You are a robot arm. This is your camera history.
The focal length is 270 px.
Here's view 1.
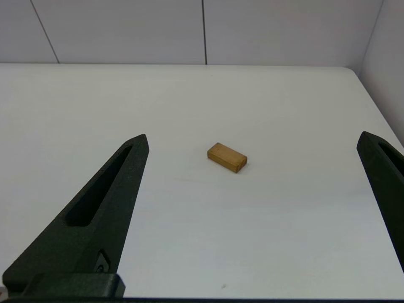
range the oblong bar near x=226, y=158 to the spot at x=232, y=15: 34 centimeters.
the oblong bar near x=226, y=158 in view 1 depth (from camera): 39 centimeters.
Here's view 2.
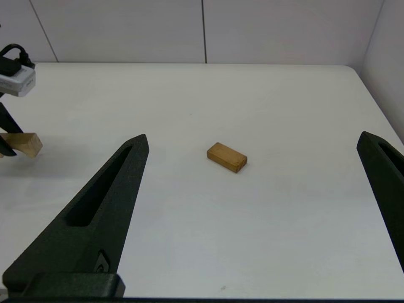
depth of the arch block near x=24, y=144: 40 centimeters.
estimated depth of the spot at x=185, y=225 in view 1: 33 centimeters.
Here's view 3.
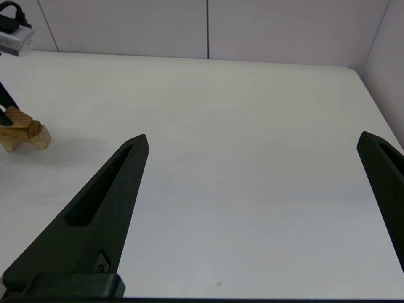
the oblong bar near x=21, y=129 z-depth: 41 centimeters.
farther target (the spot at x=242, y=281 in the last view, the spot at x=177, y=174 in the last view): The spot at x=177, y=174 in the last view.
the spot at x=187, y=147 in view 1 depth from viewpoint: 44 centimeters.
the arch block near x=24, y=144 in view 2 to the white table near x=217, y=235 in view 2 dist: 30 centimeters.
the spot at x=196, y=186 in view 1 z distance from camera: 38 centimeters.
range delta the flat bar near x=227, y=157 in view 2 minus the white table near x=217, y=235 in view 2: 8 centimeters.
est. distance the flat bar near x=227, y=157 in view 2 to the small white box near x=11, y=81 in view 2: 28 centimeters.
